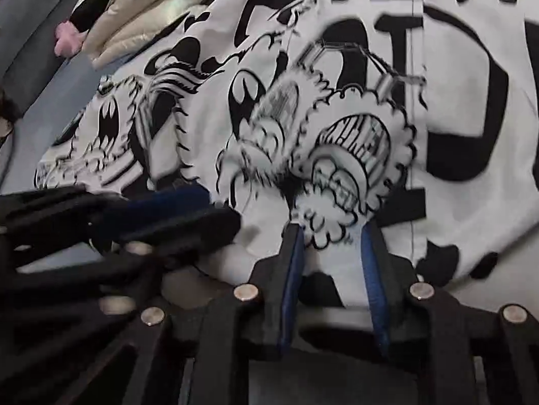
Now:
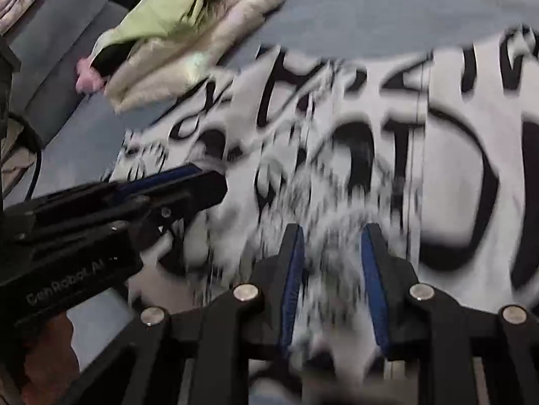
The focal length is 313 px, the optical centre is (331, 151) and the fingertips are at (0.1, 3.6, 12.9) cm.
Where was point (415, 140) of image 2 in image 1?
[413, 39]
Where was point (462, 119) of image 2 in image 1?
[461, 20]
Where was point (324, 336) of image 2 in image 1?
[319, 254]
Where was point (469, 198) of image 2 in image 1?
[478, 94]
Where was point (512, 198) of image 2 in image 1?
[524, 95]
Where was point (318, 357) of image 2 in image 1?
[313, 278]
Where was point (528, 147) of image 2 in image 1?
[534, 49]
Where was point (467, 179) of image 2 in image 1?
[474, 73]
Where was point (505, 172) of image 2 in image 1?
[513, 71]
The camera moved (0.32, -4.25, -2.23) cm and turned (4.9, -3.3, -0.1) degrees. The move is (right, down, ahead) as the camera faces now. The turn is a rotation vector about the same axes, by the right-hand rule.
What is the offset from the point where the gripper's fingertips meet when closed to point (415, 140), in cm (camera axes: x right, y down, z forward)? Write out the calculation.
Match in image 1: (413, 39)
Lens distortion: too large to triangulate
Depth by eye ~ 19.6 cm
Right of the camera = (x - centre x) * depth / focal length = (415 - 331) * 19.6 / 313 = 5.3 cm
Down from the camera = (y - centre y) * depth / focal length = (140 - 151) * 19.6 / 313 = -0.7 cm
From the fingertips = (right, down, depth) - fingertips = (5.3, -0.7, 19.6) - (0.1, 3.6, 12.9) = (5.2, -4.3, 6.7) cm
Would closing now pinch that exact spot? no
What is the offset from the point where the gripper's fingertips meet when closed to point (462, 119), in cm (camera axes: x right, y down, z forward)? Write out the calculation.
Match in image 1: (461, 20)
Lens distortion: too large to triangulate
Depth by eye ~ 19.3 cm
Right of the camera ~ 8.6 cm
Down from the camera ~ -2.1 cm
From the fingertips = (right, down, depth) - fingertips = (8.6, -2.1, 19.3) - (0.1, 3.6, 12.9) = (8.5, -5.7, 6.4) cm
Would closing now pinch that exact spot? no
